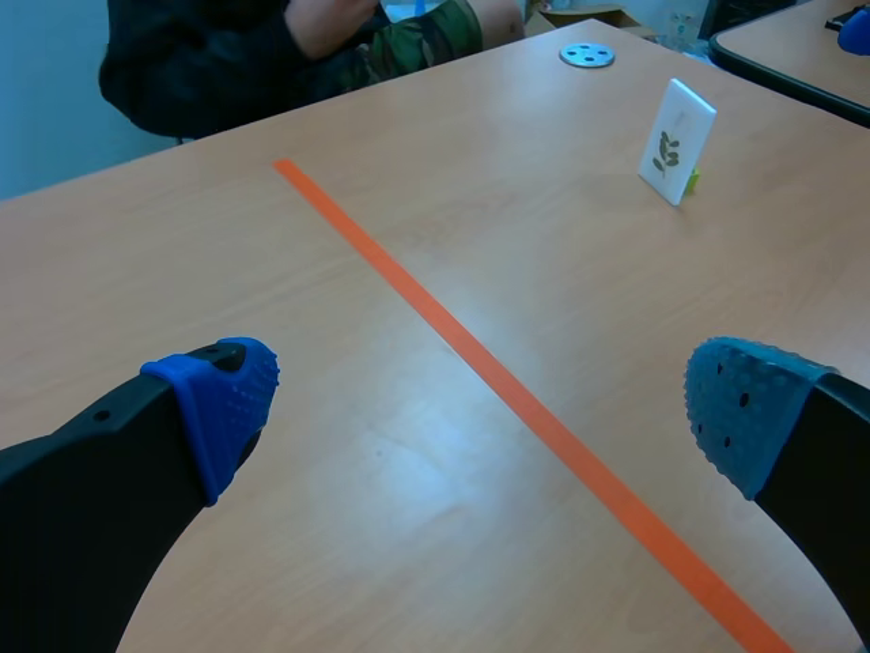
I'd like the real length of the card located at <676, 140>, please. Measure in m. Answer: Approximately 0.090 meters.
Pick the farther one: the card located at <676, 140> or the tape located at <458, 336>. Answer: The card.
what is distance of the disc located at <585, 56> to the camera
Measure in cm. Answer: Approximately 72.8 centimeters.
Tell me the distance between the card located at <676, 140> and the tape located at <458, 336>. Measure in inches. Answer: Approximately 11.5 inches.
